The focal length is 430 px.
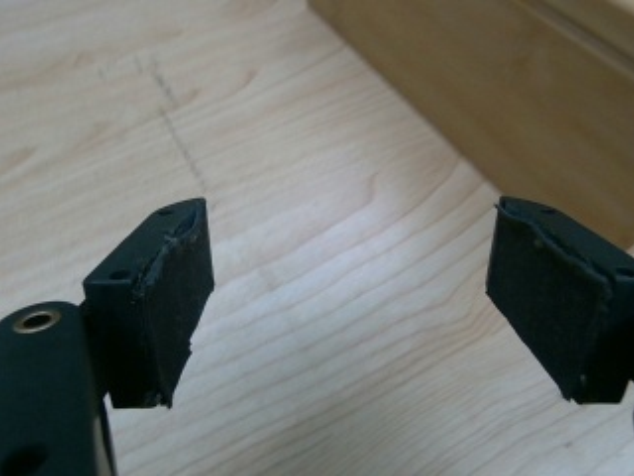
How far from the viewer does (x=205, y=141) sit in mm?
208

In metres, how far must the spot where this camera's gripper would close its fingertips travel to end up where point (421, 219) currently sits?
0.079

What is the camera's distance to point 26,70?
23.9 cm

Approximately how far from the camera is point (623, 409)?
0.141 m

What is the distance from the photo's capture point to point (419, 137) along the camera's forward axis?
20.9cm

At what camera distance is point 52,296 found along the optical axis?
163 mm

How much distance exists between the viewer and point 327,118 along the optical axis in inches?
8.53

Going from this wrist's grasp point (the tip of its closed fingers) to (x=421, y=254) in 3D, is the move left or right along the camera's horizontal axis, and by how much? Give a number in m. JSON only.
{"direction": "right", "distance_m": 0.031}

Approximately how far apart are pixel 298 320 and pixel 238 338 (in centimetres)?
2.2

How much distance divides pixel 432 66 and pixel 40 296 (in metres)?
0.189

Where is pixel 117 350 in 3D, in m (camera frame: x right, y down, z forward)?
(-0.035, 0.019, 0.075)

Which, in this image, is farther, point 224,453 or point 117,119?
point 117,119

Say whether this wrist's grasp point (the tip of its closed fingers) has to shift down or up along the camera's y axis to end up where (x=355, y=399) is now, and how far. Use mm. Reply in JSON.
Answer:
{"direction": "down", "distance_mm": 52}

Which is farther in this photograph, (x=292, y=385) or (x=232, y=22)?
(x=232, y=22)

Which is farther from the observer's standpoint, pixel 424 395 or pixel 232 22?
pixel 232 22

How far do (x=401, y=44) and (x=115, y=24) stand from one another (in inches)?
6.95

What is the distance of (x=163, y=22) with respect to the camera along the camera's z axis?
0.865 feet

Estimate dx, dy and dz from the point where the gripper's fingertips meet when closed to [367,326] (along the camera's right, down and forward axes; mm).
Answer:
(7, 30, 45)

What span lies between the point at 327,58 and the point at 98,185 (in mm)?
140

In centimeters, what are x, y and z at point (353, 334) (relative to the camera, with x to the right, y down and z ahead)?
(1.3, 3.5, 15.5)

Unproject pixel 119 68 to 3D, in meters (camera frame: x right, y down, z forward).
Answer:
(-0.109, -0.094, 0.239)

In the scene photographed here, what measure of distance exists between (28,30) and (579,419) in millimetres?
341

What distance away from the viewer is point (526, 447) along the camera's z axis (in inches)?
5.31

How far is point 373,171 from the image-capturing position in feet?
0.647

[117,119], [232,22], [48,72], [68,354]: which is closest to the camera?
[68,354]

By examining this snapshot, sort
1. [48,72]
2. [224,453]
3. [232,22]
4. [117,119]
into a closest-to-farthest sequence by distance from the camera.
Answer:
[224,453]
[117,119]
[48,72]
[232,22]
